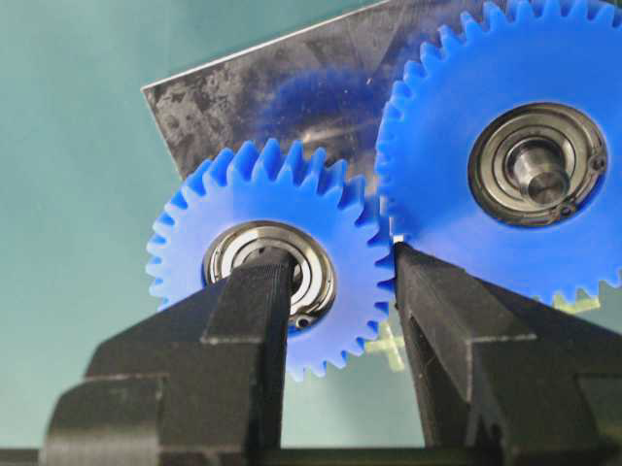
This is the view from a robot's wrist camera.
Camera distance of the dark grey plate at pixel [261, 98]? 8.1 inches
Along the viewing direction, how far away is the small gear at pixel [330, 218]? 6.4 inches
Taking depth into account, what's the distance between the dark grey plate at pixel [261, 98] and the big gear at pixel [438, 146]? 2.7 inches
